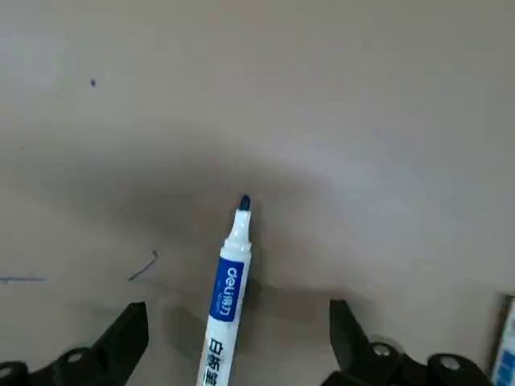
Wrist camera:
Pointing the fingers straight at the marker seen at column 228, row 285 calls for a shift of 5 mm left and 15 mm up.
